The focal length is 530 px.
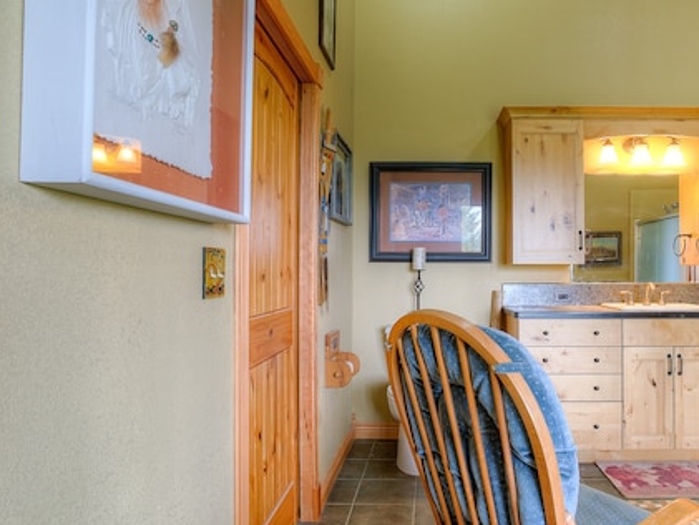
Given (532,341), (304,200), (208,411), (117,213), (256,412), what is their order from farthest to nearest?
(532,341) → (304,200) → (256,412) → (208,411) → (117,213)

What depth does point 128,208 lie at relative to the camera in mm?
978

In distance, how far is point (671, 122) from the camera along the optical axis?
3096 mm

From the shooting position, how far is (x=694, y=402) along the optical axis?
9.39 ft

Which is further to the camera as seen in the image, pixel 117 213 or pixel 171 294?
pixel 171 294

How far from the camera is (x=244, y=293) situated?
1621 millimetres

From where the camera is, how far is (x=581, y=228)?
318 centimetres

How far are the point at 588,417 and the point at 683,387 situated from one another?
0.59 meters

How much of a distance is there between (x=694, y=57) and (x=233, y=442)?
3.79 meters

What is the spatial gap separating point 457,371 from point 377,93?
3.03 metres

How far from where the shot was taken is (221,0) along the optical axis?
122cm

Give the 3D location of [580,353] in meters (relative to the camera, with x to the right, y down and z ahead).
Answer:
(1.34, 0.53, 2.94)

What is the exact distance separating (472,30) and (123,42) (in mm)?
3265

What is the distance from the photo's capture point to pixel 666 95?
11.1 ft

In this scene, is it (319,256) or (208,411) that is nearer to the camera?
(208,411)

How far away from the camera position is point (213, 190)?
1200 millimetres

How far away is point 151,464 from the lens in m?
1.09

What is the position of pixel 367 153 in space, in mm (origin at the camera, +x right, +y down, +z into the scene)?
(138, -753, 3673)

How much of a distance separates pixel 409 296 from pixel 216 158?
257 centimetres

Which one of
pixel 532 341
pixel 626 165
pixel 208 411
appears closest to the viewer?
pixel 208 411

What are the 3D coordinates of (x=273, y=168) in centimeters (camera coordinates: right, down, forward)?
(-28, -36, 207)

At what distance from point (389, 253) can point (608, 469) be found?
1879 mm
